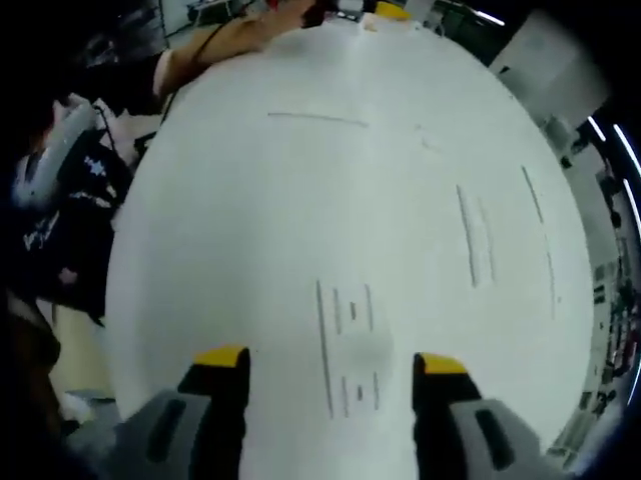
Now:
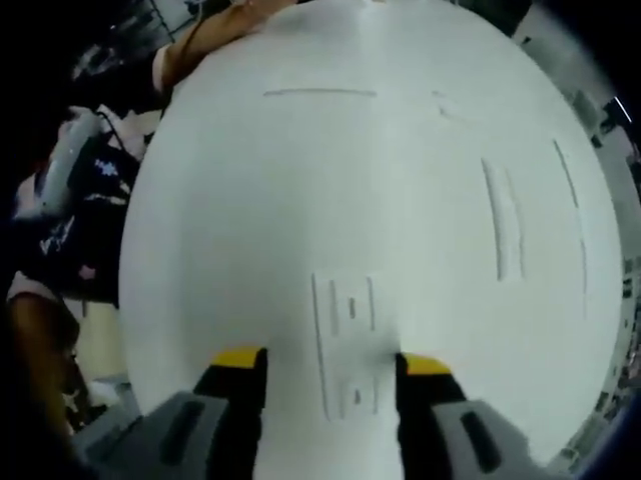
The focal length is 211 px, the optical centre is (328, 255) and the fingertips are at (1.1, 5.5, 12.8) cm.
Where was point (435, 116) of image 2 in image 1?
[415, 146]
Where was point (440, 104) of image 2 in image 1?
[420, 136]
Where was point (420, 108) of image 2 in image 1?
[403, 139]
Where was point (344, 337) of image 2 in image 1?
[347, 337]
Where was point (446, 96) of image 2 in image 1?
[425, 129]
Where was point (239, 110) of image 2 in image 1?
[240, 127]
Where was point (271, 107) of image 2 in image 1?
[269, 129]
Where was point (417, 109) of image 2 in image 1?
[400, 140]
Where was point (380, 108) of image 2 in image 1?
[367, 137]
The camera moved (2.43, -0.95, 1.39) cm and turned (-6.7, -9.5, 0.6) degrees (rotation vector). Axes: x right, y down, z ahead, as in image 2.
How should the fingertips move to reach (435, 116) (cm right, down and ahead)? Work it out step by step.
In image 1: (415, 146)
Lens distortion: too large to triangulate
Depth by eye: about 13.4 cm
Right of the camera: about 9.2 cm
Down from the camera: about -12.0 cm
Offset = (right, down, depth) - fingertips = (9.2, -12.0, 13.4) - (1.1, 5.5, 12.8) = (8.1, -17.5, 0.6) cm
Between the fingers? no
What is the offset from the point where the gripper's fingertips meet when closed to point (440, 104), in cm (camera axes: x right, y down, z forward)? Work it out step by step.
In image 1: (420, 136)
Lens distortion: too large to triangulate
Depth by eye: about 13.7 cm
Right of the camera: about 10.4 cm
Down from the camera: about -14.1 cm
Offset = (right, down, depth) - fingertips = (10.4, -14.1, 13.7) - (1.1, 5.5, 12.8) = (9.3, -19.6, 0.9) cm
Between the fingers? no
